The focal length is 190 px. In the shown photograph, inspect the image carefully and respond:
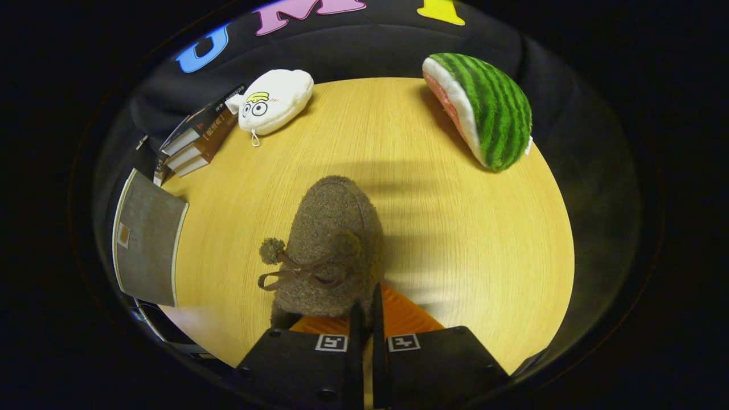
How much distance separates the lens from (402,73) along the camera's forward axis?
443 mm

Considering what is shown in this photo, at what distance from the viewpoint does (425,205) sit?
0.655 ft

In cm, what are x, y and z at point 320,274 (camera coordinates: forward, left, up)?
(11.1, 3.1, -4.6)

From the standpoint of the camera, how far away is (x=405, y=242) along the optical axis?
18.5cm

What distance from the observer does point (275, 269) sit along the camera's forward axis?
0.615ft

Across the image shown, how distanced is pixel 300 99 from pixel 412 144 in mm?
227

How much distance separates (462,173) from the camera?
0.695 ft

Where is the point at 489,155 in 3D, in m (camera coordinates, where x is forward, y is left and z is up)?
(0.180, -0.144, 0.078)

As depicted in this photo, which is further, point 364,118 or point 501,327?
point 364,118

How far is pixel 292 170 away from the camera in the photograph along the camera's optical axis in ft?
0.809

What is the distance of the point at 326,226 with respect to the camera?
0.431 ft

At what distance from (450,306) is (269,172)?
312 mm

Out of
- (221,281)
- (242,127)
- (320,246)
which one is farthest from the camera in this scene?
(242,127)

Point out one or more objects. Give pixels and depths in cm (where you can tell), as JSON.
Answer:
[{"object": "grey storage box", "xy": [148, 245]}, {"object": "fuzzy brown shoe", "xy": [334, 245], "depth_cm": 12.1}, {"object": "watermelon plush", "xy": [484, 108], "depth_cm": 14.4}, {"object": "white plush toy", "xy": [277, 103], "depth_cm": 24.4}]

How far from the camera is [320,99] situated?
0.335m

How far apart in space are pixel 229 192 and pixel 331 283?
0.273 metres

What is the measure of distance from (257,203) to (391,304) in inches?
9.00

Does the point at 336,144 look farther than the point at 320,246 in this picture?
Yes
